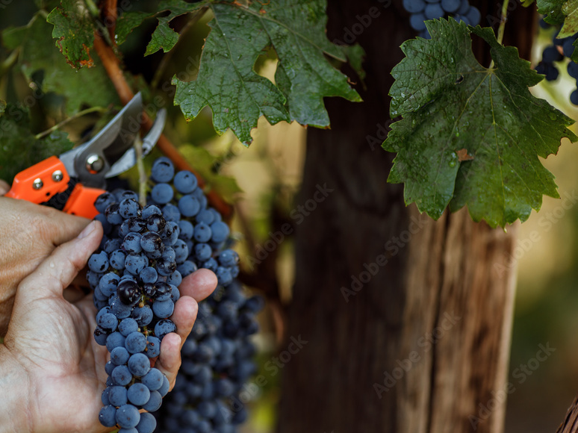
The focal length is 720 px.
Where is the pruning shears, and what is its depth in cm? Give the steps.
Pixel: (89, 163)
Endpoints: (14, 198), (165, 113)
Span in pixels = √((165 − 14)² + (198 − 113)²) = 173 px
Physical span ≈ 11.2 cm
Depth = focal length × physical span ÷ span in pixels = 720 × 11.2 ÷ 173 = 46.6 cm
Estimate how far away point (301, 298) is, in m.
0.62
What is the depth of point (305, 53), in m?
0.44
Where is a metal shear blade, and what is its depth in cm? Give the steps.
Pixel: (113, 145)
Endpoints: (75, 175), (163, 109)
Span in pixels = √((163 − 75)² + (175 − 109)²) = 110 px
Physical span ≈ 7.2 cm
Depth = focal length × physical span ÷ span in pixels = 720 × 7.2 ÷ 110 = 47.1 cm
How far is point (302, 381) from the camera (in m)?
0.62
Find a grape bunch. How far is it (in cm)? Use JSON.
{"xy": [148, 287], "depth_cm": 40.5}
